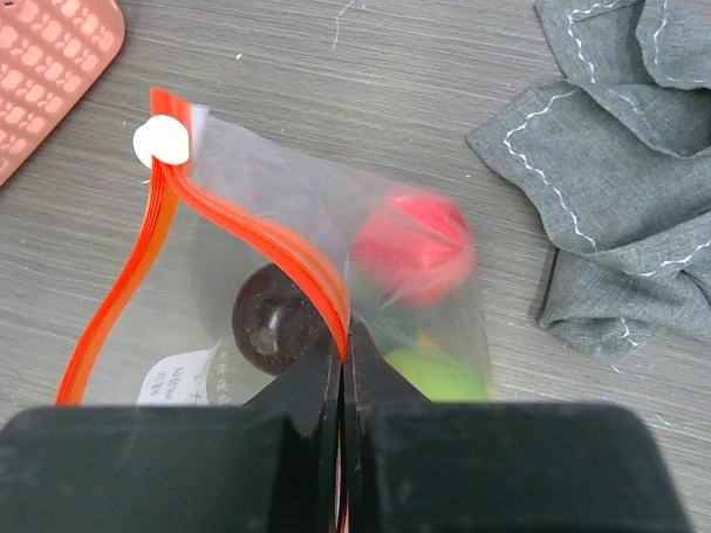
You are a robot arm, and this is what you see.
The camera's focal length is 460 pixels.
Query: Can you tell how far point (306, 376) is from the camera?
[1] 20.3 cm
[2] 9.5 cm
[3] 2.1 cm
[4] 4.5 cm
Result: [2]
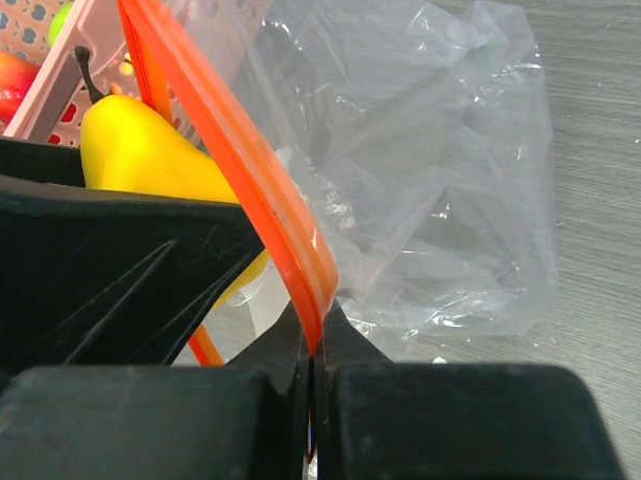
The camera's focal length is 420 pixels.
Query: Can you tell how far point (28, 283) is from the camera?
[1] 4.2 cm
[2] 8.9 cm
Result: [2]
